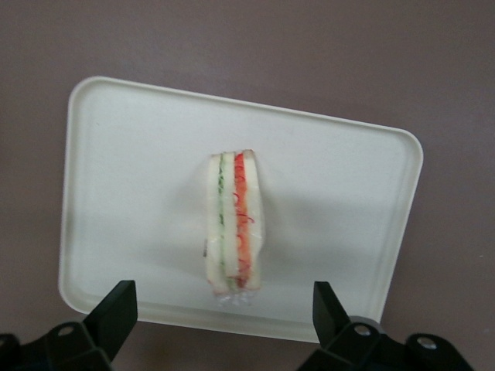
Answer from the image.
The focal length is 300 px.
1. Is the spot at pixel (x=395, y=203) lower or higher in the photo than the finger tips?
higher
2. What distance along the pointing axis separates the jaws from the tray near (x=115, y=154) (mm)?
175
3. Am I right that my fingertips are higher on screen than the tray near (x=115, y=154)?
no
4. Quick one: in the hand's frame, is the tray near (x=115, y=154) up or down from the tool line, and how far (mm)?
62 up
